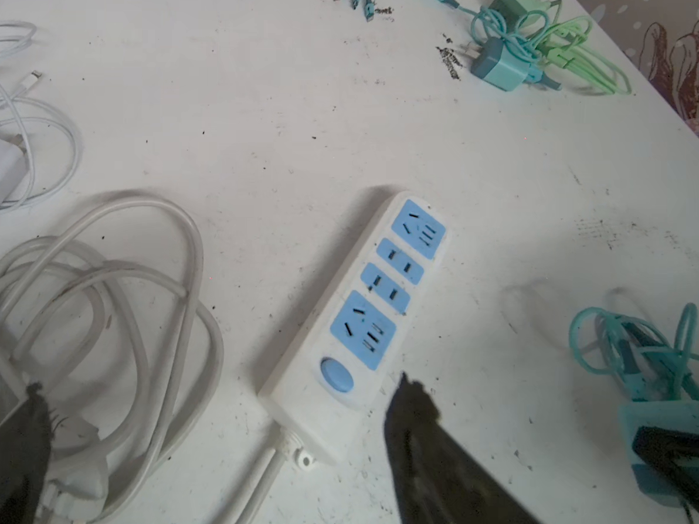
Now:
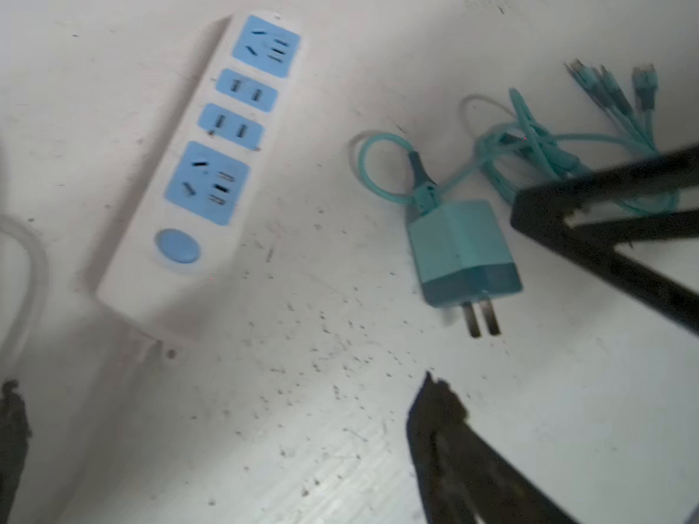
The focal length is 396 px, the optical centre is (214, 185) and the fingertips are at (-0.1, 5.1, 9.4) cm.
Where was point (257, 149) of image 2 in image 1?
[403, 313]
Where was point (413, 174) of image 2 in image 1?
[521, 366]
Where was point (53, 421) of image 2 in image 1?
[209, 485]
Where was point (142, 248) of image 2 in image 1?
[310, 367]
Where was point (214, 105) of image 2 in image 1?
[374, 265]
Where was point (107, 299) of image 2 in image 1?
[278, 400]
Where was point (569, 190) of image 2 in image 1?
[679, 441]
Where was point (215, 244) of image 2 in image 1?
[364, 383]
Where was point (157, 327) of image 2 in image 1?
[314, 438]
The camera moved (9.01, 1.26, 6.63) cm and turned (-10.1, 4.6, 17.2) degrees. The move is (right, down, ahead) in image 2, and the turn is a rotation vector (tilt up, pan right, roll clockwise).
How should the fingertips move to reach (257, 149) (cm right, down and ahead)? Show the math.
In image 1: (403, 313)
Lens distortion: small
With the camera's turn undone = (403, 313) rotated by (10.1, -4.6, -17.2) degrees = (378, 185)
Shift in x = 378 − 257 = 121 px
Pixels from centre = 378 − 214 = 164 px
Depth = (focal length × move right − pixels from centre × move ahead) / shift = (396 × 9.01 − 164 × 6.63) / 121 = (3567.96 − 1087.32) / 121 = 2480.64 / 121 = 20.5 cm
Right of the camera ≈ 2.2 cm
Down from the camera ≈ -1.7 cm
Offset = (right, down, depth) − fingertips = (2.2, -1.7, 20.5) − (-0.1, 5.1, 9.4) = (2.3, -6.8, 11.1) cm
Between the fingers? no
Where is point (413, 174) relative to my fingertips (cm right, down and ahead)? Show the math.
In image 1: (521, 366)
Lens distortion: small
With the camera's turn undone = (521, 366) rotated by (10.1, -4.6, -17.2) degrees = (488, 198)
Shift in x = 488 − 413 = 75 px
Pixels from centre = 488 − 214 = 274 px
Depth = (focal length × move right − pixels from centre × move ahead) / shift = (396 × 9.01 − 274 × 6.63) / 75 = (3567.96 − 1816.62) / 75 = 1751.34 / 75 = 23.4 cm
Right of the camera = (x − centre x) × depth / focal length = (413 − 214) × 23.4 / 396 = 11.8 cm
Down from the camera = (y − centre y) × depth / focal length = (174 − 185) × 23.4 / 396 = -0.6 cm
Offset = (right, down, depth) − fingertips = (11.8, -0.6, 23.4) − (-0.1, 5.1, 9.4) = (11.9, -5.7, 14.0) cm
Between the fingers? no
